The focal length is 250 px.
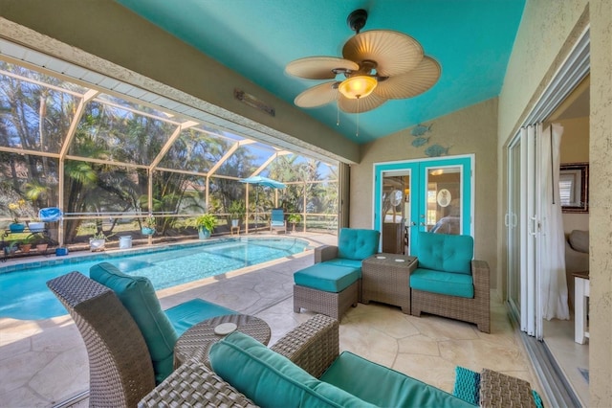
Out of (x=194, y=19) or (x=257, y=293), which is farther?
(x=257, y=293)

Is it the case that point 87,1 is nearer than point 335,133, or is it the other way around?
point 87,1

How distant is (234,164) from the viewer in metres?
9.15

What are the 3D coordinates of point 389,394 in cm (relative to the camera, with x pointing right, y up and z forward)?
(37, -84, 110)

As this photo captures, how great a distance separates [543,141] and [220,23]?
3.12 m

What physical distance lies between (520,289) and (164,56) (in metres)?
3.90

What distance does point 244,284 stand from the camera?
388 centimetres

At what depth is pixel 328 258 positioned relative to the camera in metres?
3.62

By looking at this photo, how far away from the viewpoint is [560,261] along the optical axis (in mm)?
2684

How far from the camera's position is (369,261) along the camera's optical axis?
321 cm

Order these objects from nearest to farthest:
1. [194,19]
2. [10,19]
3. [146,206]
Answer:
[10,19] < [194,19] < [146,206]

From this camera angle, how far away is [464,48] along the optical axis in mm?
2502

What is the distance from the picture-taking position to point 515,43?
248 centimetres

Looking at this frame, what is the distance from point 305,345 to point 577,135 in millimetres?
4252

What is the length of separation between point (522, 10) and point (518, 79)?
23.2 inches

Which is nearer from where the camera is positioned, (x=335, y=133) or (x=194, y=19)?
(x=194, y=19)

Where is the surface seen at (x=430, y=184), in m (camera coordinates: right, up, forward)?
(2.28, 0.36, 4.54)

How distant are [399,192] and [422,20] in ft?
10.5

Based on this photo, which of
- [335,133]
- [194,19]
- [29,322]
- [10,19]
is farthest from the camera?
[335,133]

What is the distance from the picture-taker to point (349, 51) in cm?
160

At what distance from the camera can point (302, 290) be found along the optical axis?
9.64 ft

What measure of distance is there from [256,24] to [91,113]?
18.8 feet

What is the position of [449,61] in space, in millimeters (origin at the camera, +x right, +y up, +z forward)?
(1577, 1556, 2723)
